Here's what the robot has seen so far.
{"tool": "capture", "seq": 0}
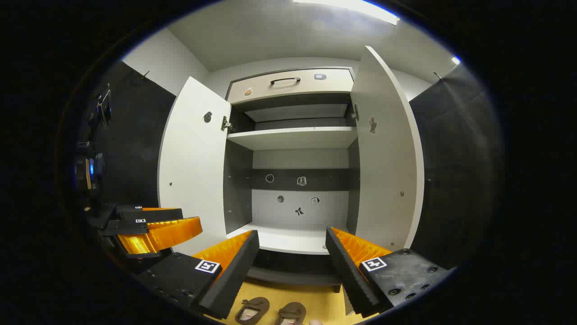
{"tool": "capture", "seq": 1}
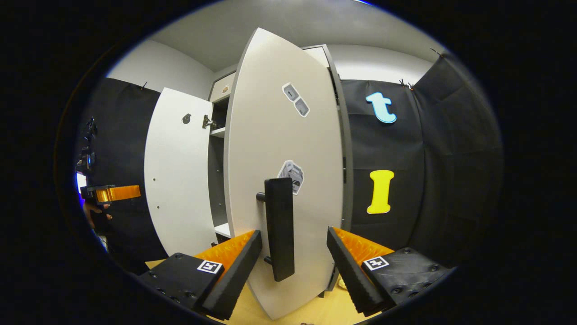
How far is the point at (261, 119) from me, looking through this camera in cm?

15.0 centimeters

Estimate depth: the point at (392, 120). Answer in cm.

77.0 centimeters

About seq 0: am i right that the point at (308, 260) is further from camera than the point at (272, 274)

yes

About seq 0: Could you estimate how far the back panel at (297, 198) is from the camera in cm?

69.9 centimeters

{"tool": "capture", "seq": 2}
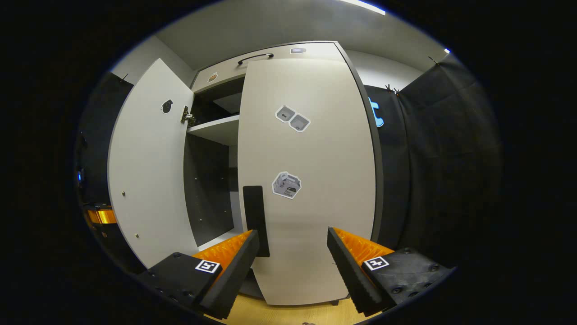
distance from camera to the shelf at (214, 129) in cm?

39.2 centimeters

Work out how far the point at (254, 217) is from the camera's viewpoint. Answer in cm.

19.8 centimeters

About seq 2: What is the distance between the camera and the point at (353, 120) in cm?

24.0 centimeters

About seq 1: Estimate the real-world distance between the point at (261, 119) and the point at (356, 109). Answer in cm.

94.1 centimeters

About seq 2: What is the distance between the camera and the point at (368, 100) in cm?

24.3 centimeters

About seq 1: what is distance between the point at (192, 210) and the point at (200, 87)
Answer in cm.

206.4 centimeters

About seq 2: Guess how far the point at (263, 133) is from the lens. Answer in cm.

24.7 centimeters

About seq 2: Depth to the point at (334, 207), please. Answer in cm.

23.0 centimeters

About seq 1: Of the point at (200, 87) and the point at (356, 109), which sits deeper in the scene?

the point at (200, 87)

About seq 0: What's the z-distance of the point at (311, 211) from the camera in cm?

67.4 centimeters

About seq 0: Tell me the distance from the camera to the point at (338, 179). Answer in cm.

66.8 centimeters

